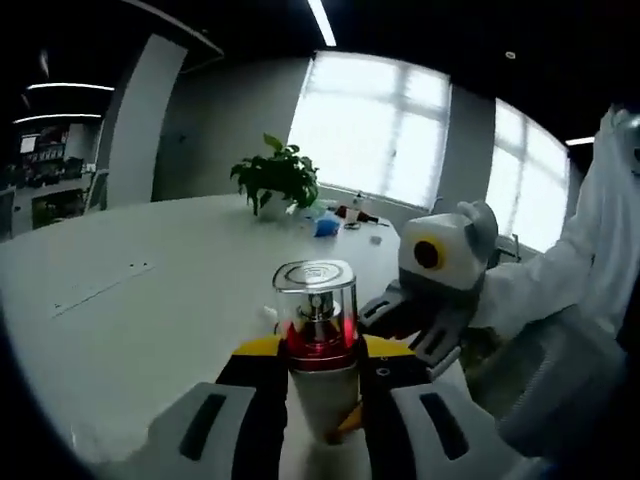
what's the real distance the spot at pixel column 395, row 222 to the spot at pixel column 332, row 421
Use m. Round it. Format: JSON -> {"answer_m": 2.32}
Which is farther away in this picture, the spot at pixel column 395, row 222 or the spot at pixel column 238, row 386? Format: JSON -> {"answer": "spot at pixel column 395, row 222"}
I need to know which is nearer the camera, the spot at pixel column 453, row 117 or the spot at pixel column 332, row 421. Format: JSON -> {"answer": "spot at pixel column 332, row 421"}
